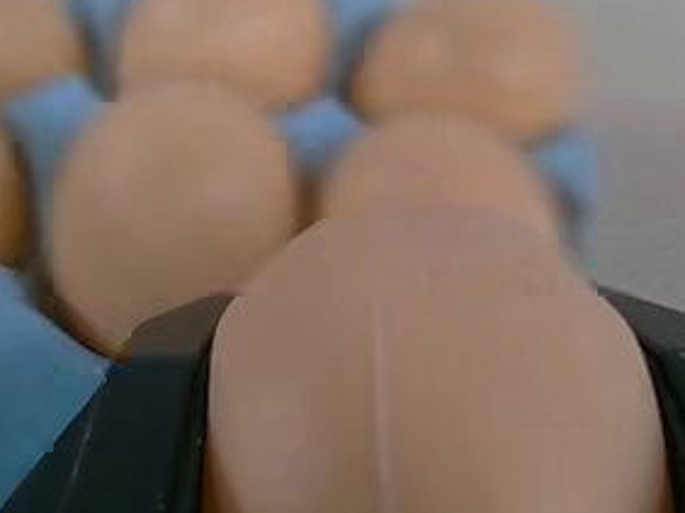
what is distance between the egg at pixel <426, 504> and the point at <518, 254> Answer: About 2.2cm, straight-line.
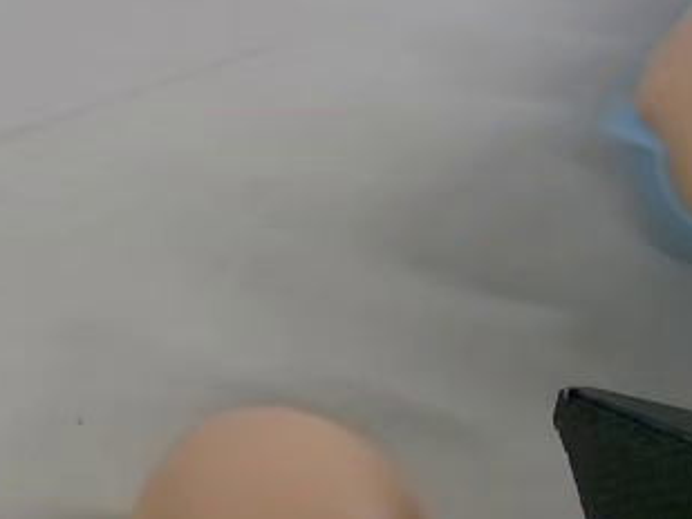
what is distance between the point at <384, 491> and the point at <675, 153> Answer: About 11.5cm, straight-line.
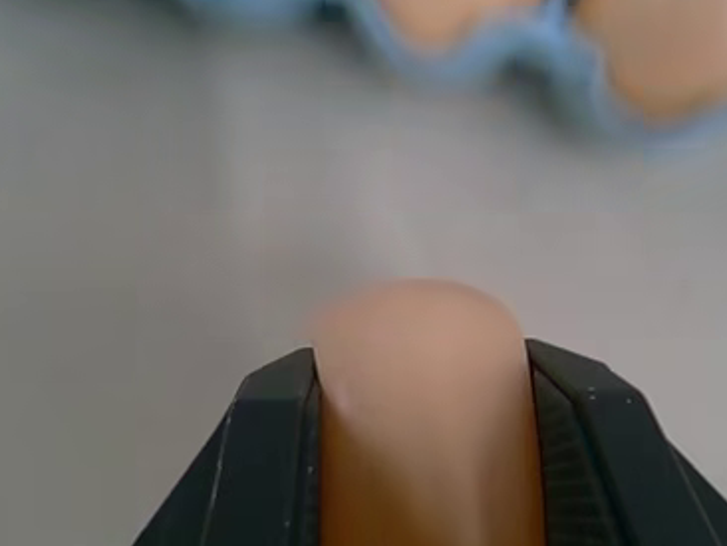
what is distance between the egg at pixel <422, 485> and the point at <358, 475> Answer: About 0.6cm, straight-line.
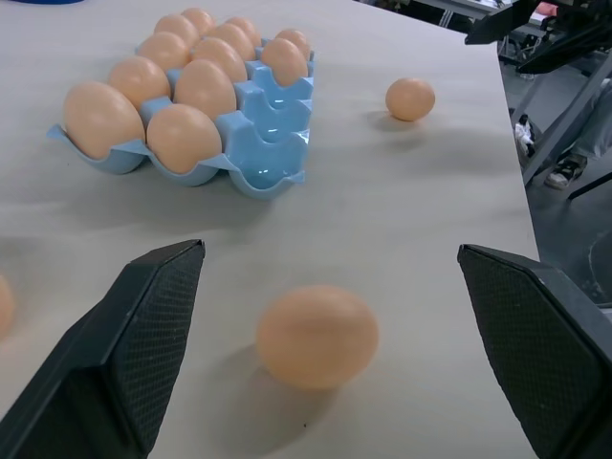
what is distance between the carton at pixel <251, 149> and the point at <167, 266> Answer: About 15.6cm, straight-line.
